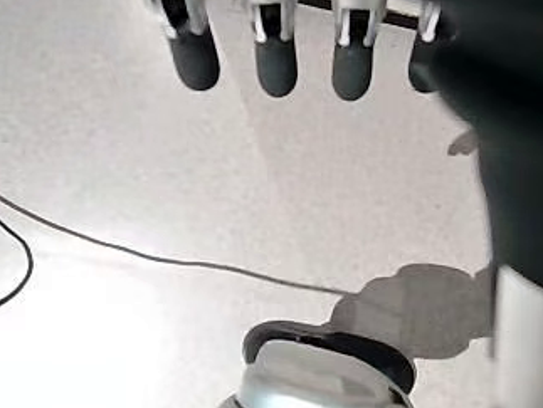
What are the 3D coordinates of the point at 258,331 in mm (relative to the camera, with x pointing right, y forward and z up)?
(-15, 570, -145)

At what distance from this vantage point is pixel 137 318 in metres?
0.58

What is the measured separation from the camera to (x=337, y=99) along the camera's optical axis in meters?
0.66

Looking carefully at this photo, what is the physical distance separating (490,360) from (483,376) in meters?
0.02

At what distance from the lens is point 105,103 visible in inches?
25.91

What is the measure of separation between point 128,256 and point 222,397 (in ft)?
0.63

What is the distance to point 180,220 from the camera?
0.61m

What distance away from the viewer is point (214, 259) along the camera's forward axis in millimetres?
601

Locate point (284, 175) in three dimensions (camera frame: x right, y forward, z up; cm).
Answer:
(1.8, 63.1, 3.3)

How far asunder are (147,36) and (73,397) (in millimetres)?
436

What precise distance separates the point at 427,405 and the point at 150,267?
0.35m

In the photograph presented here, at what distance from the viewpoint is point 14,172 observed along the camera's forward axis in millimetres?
631

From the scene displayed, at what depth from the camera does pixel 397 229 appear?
0.61 meters

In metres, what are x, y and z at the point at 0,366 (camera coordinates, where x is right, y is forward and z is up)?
(-0.287, 0.565, -0.176)

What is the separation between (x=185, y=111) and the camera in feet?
2.15

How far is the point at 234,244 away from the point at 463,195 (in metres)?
0.28

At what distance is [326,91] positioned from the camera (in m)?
0.67

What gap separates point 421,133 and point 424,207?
0.09 meters
